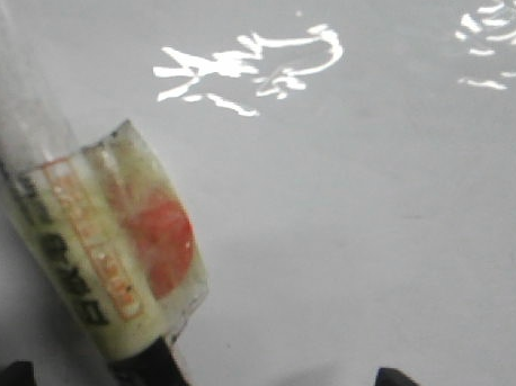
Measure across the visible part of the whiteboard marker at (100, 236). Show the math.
Physical span ≈ 3.2 cm
Endpoints: (45, 271), (172, 192)
Apparent span = √((172 − 45)² + (271 − 192)²) = 150 px
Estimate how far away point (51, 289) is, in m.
0.13
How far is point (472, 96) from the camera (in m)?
0.13
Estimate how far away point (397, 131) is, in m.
0.13
